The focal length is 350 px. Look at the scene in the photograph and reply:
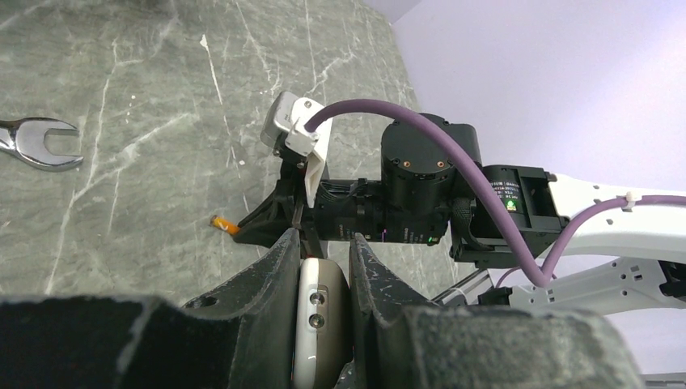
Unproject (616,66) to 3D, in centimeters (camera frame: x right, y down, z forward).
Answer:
(53.9, -25.4, 67.6)

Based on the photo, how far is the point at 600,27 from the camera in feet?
2.27

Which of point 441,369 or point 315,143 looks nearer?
point 441,369

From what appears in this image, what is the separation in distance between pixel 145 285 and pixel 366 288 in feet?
0.90

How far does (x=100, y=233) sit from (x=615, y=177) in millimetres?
843

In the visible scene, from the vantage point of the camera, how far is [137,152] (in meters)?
0.33

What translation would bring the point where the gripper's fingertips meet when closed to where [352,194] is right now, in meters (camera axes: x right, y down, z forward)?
(0.015, -0.020, 0.150)

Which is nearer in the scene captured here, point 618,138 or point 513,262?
point 513,262

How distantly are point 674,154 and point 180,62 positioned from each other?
2.716ft

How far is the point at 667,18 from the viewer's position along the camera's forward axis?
0.63 meters

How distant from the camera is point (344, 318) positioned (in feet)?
0.37

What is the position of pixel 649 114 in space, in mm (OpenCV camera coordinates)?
(577, -154, 649)

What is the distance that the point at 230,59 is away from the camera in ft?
1.51

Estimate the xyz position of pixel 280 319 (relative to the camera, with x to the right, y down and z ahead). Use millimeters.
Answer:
(-16, 32, 91)

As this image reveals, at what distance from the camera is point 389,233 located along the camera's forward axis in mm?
299

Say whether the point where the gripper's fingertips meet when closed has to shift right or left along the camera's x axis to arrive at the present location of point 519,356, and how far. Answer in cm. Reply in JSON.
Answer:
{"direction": "right", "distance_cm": 2.2}

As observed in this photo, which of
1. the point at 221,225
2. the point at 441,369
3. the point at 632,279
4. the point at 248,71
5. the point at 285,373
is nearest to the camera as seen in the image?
the point at 441,369

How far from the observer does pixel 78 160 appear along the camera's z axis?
28.6 cm

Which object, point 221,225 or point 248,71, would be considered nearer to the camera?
point 221,225

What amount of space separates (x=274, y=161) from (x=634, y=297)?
1.464 ft

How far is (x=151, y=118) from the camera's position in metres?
0.35

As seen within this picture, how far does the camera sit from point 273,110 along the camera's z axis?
25.1 centimetres

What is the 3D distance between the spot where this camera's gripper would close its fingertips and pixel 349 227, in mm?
152

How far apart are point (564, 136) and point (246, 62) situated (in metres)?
0.66

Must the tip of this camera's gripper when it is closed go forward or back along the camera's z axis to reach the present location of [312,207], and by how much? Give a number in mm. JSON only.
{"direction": "forward", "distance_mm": 134}

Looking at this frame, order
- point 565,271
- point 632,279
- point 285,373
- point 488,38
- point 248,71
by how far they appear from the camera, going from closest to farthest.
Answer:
point 285,373 < point 632,279 < point 248,71 < point 565,271 < point 488,38

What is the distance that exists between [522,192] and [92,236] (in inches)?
13.85
